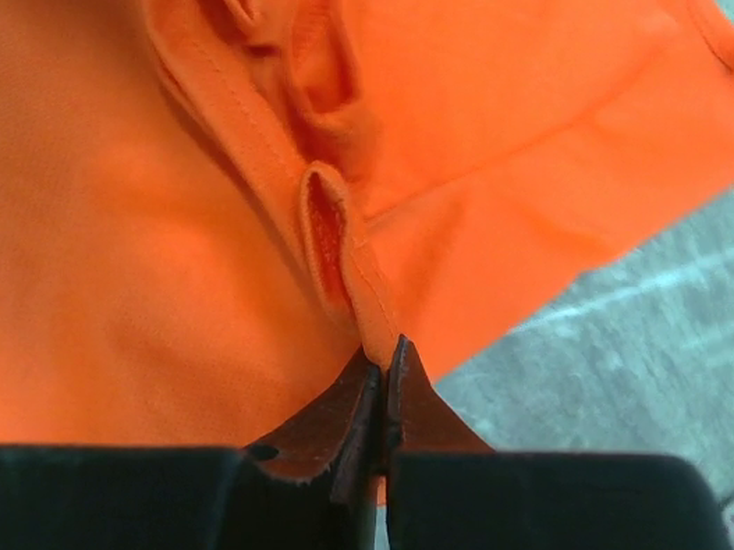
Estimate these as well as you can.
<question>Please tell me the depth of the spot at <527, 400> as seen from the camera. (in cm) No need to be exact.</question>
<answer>~26 cm</answer>
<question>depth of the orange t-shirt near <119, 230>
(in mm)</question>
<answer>~181 mm</answer>
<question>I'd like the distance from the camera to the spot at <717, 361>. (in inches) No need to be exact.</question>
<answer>~12 in</answer>
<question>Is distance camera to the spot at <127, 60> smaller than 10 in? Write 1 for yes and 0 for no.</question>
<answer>1</answer>
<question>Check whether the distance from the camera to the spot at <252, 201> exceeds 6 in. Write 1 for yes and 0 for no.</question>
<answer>1</answer>
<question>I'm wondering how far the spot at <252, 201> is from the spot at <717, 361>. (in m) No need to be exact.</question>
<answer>~0.27 m</answer>
